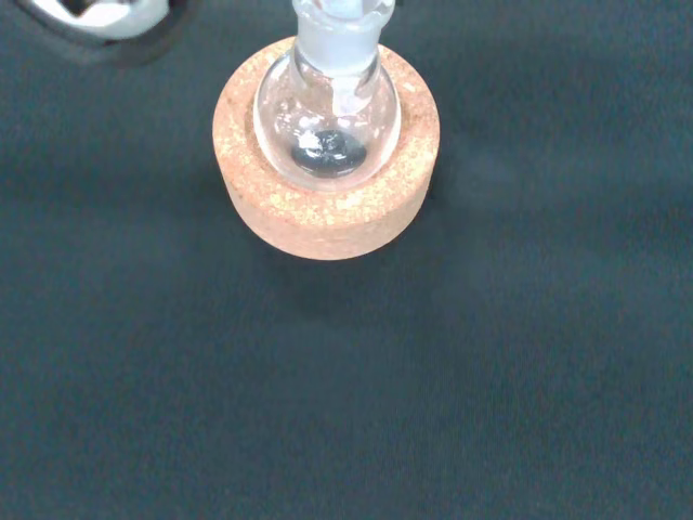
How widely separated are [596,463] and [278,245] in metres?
0.13

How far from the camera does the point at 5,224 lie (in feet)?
0.79

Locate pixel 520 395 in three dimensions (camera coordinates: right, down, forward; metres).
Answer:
(0.058, 0.046, 0.224)

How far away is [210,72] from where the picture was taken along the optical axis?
0.27m

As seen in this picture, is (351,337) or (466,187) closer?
(351,337)

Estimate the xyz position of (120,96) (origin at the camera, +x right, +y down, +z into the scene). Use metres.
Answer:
(-0.090, -0.065, 0.262)

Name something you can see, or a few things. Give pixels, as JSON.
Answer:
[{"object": "cork ring", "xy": [326, 211]}]

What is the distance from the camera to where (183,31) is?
274 mm

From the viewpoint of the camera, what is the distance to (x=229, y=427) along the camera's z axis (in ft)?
0.71

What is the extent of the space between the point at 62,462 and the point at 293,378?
77mm

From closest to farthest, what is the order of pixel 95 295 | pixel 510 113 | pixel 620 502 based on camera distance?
1. pixel 620 502
2. pixel 95 295
3. pixel 510 113

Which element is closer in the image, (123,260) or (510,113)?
(123,260)

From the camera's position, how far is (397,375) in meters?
0.23

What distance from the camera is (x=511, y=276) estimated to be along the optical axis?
0.786 feet

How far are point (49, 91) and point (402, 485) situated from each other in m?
0.20

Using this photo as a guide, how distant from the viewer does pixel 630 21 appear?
0.28 metres

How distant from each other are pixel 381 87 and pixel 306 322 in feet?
0.27

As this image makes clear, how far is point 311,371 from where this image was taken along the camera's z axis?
8.87 inches
